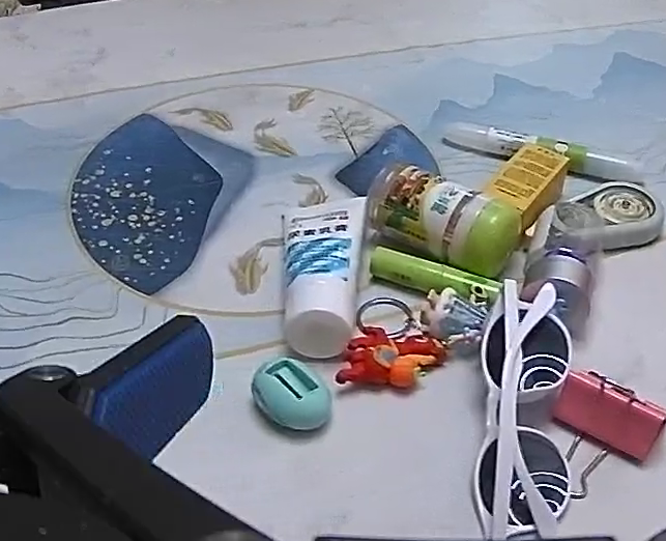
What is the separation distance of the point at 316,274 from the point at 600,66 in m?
0.39

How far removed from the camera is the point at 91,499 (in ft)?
0.25

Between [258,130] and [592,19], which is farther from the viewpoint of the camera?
[592,19]

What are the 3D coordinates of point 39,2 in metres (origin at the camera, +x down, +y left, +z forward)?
(-0.426, 0.511, 1.193)

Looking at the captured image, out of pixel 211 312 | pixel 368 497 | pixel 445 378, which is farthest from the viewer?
pixel 211 312

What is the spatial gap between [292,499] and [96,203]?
0.25 metres

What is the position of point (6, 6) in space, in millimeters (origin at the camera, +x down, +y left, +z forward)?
(-409, 560, 1162)

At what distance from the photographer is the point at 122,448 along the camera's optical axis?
0.274ft

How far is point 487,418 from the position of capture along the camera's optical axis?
1.147 feet

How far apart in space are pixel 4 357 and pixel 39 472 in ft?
1.10

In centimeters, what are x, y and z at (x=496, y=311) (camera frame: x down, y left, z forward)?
(2.0, -7.7, 36.6)

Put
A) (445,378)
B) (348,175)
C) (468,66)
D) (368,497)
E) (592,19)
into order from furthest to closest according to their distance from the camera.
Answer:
(592,19)
(468,66)
(348,175)
(445,378)
(368,497)

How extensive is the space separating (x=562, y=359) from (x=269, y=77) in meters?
0.36

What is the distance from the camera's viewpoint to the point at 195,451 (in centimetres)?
35.1

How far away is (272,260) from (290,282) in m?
0.05

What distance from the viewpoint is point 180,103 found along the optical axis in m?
0.58

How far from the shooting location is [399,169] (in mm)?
443

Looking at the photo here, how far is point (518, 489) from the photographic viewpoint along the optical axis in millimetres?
320

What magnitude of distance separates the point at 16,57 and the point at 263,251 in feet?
1.14

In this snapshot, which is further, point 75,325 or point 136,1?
point 136,1

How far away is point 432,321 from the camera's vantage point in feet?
1.28

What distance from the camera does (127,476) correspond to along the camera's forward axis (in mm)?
78
